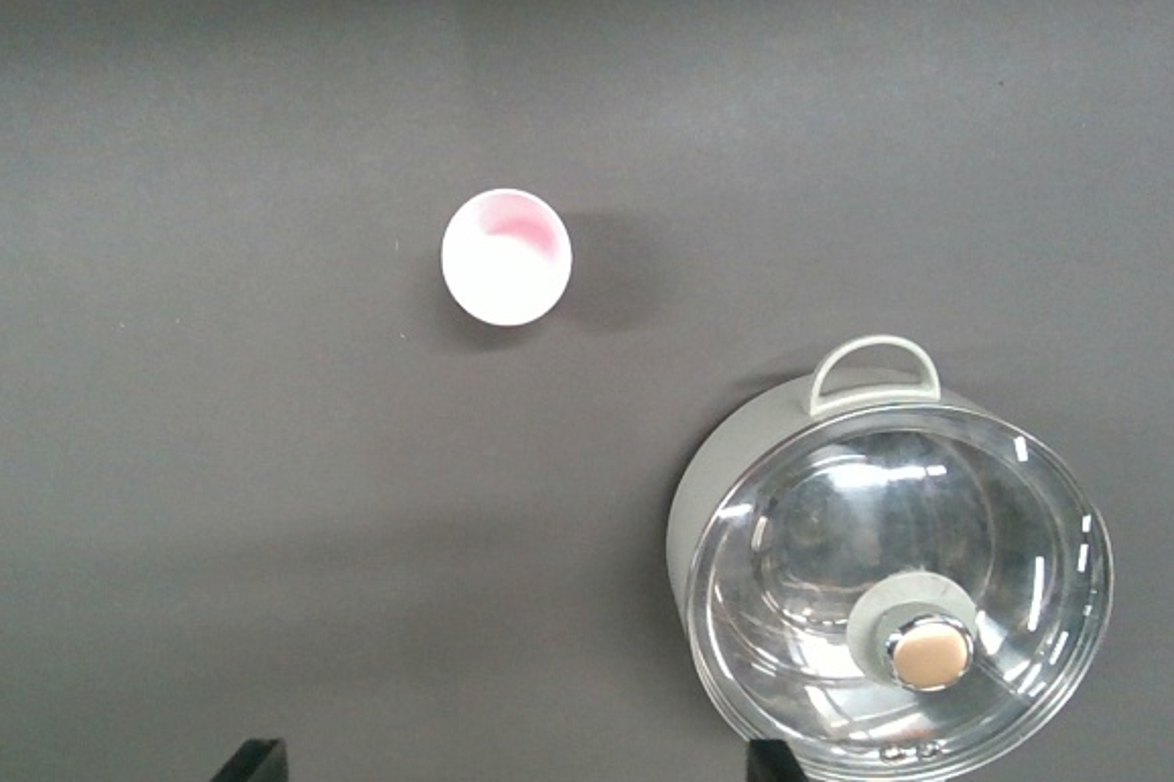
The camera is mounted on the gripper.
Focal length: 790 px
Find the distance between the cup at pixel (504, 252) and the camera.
51.0 centimetres

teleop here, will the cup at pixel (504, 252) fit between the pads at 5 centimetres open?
Nope

